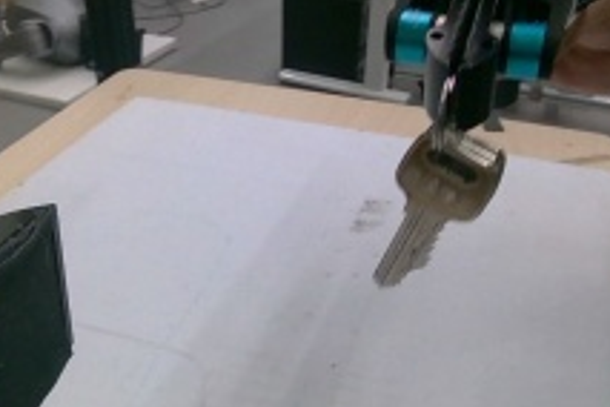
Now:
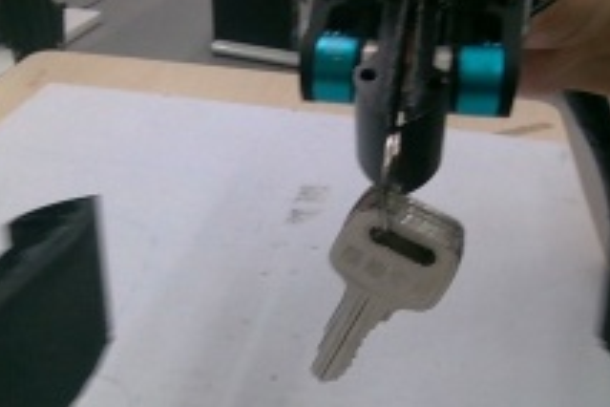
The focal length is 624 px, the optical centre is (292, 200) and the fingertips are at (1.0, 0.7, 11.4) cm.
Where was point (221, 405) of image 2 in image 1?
[284, 385]
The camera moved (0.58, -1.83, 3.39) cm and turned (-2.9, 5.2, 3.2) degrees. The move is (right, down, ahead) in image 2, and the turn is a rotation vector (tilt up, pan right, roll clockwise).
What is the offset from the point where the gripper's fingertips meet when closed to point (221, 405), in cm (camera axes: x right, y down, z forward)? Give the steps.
Match in image 1: (284, 385)
Lens distortion: small
Without the rotation = (284, 385) rotated by (2.9, -5.2, -3.2) degrees = (237, 354)
Disparity in y = 354 - 405 = -51 px
Pixels from centre = 354 - 200 = 154 px
Depth = (focal length * move down - pixels from centre * move ahead) / disparity = (624 * (-1.83) - 154 * 3.39) / (-51) = (-1141.92 - 522.06) / (-51) = -1663.98 / (-51) = 32.6 cm
Right of the camera = (x - centre x) * depth / focal length = (221 - 292) * 32.6 / 624 = -3.7 cm
Down from the camera = (y - centre y) * depth / focal length = (405 - 200) * 32.6 / 624 = 10.7 cm
From the fingertips = (right, down, depth) - fingertips = (-3.7, 10.7, 32.6) - (1.0, 0.7, 11.4) = (-4.7, 10.0, 21.2) cm
Between the fingers? no
